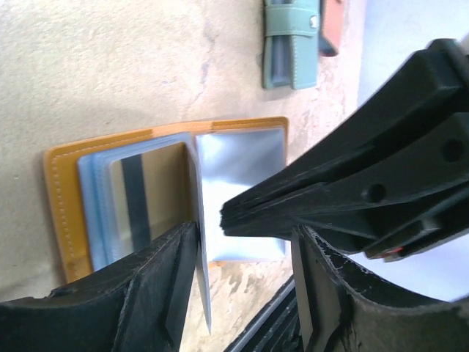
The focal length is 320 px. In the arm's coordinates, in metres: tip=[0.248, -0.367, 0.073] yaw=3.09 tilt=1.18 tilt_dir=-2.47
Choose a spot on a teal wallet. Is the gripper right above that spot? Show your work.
Teal wallet: pixel (291, 15)
Where the gripper would land: (168, 214)
Gap right in the image ≈ 0.118 m
Gap up in the image ≈ 0.130 m
Image right, in the arm's axes = (cos(yaw), sin(yaw)) = (cos(3.09), sin(3.09)) = (-0.999, 0.052)
Image up, in the arm's axes = (-sin(yaw), cos(yaw)) = (-0.052, -0.999)
Move = gap right · image right + gap up · image up = 0.118 · (-0.999, 0.052) + 0.130 · (-0.052, -0.999) = (-0.125, -0.124) m
Goal = tip + move = (0.248, -0.367) + (-0.125, -0.124) = (0.123, -0.491) m
Length of the move = √((-0.125)² + (-0.124)²) = 0.176 m
Lined up (within 0.02 m)? 0.176 ≥ 0.02, so no
